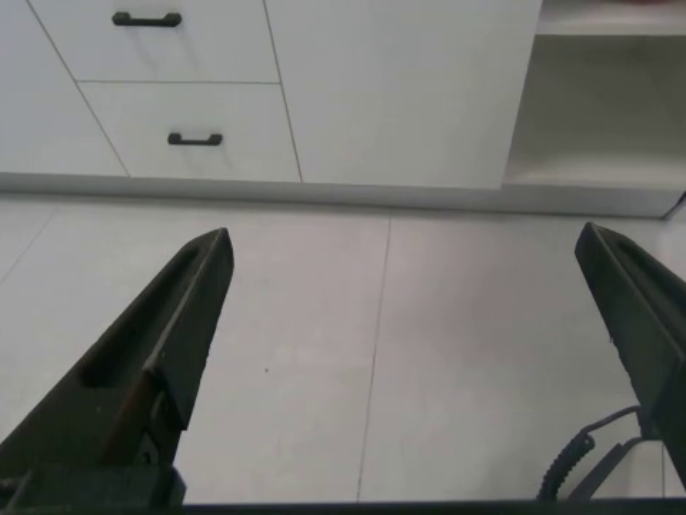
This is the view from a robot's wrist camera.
what depth is the spot at [270, 252] at
1005 millimetres
Distance of the spot at [462, 159] from the lens?
878 millimetres
Along the viewing direction, how far away is the spot at [662, 45]?
1011 millimetres
Is the spot at [12, 102] in front of the spot at [323, 50], as seen from the camera?
No
